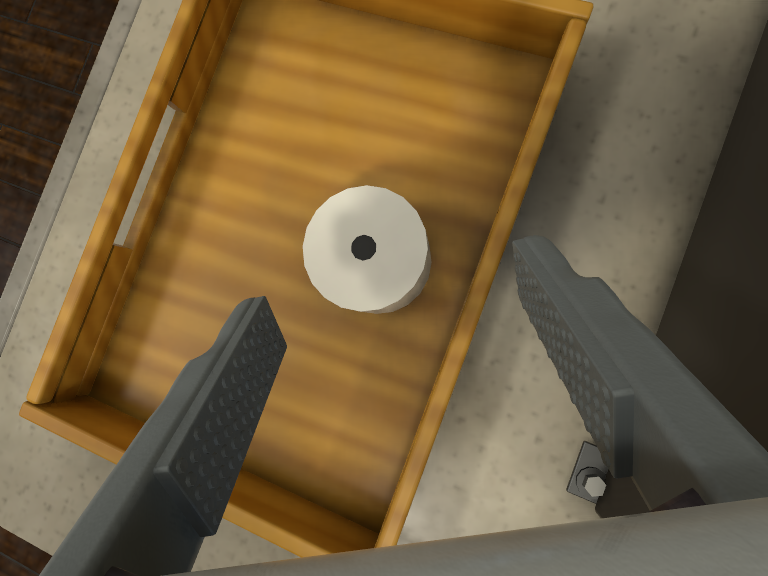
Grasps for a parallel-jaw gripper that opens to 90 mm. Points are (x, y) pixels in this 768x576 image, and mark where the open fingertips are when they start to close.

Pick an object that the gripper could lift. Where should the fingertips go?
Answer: [[321, 309], [425, 202]]

